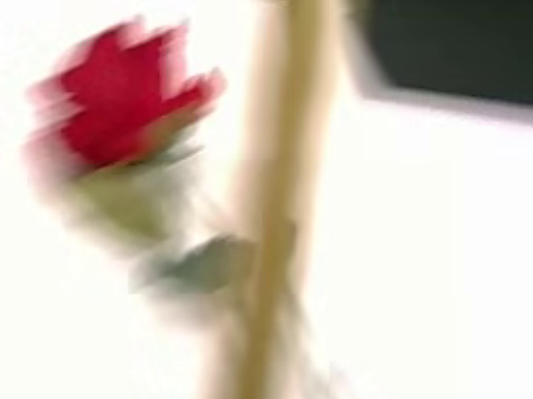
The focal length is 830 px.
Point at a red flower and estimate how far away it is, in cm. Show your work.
Pixel: (114, 95)
Opposite edges: (82, 49), (156, 150)
Apparent size = √((156 − 82)² + (150 − 49)²) = 125 px
Physical size ≈ 6.8 cm
Distance from the camera = focal length × physical size ÷ apparent size = 830 × 6.8 ÷ 125 = 45.2 cm
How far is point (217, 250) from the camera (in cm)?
42.5
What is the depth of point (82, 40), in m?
0.448
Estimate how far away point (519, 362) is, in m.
0.484
